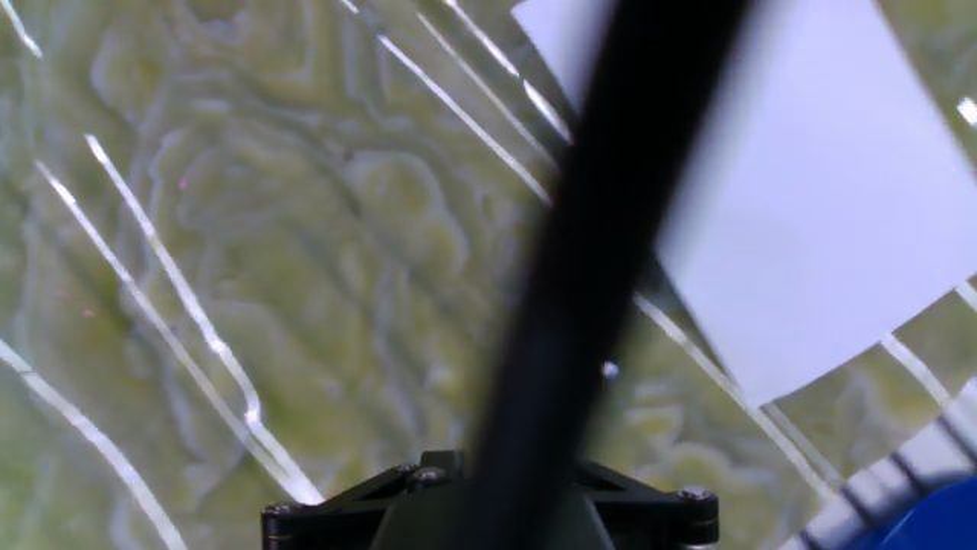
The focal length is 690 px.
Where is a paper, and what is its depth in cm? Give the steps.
Location: (819, 243)
Opposite edges: (665, 266), (934, 106)
Span in the image = sqrt((934 - 665)^2 + (266 - 106)^2) = 313 px
True span ≈ 20.7 cm
Depth = focal length * true span / span in the image = 690 * 20.7 / 313 = 45.6 cm
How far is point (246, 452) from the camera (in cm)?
43.7
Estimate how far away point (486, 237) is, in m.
0.44
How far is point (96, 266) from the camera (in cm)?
43.2
